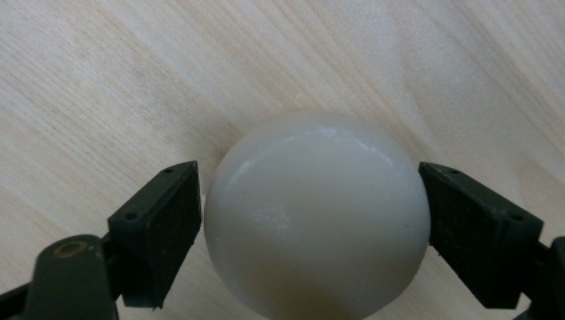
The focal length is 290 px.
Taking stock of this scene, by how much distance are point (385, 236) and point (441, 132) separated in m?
0.055

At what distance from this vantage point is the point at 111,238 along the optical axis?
63 mm

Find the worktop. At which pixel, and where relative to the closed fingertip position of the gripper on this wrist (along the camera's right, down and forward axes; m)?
(100, 80), offset (-0.074, -0.037, -0.009)

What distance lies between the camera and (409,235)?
78 mm

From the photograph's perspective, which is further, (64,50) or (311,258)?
(64,50)

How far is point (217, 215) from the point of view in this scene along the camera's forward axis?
0.079m

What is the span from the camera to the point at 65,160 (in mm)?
112

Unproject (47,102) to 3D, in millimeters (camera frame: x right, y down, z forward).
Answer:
(-86, -22, 106)

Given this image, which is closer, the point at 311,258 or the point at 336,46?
the point at 311,258

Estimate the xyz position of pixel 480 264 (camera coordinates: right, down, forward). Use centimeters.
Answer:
(4.8, 2.5, 6.9)

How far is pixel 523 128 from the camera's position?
108mm

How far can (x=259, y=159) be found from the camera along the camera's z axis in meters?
0.074

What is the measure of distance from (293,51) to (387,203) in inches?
2.36

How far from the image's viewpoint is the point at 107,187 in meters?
0.115

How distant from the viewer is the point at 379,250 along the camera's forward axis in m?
0.078

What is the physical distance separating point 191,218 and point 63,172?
0.067 m

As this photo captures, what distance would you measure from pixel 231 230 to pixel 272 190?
0.016m
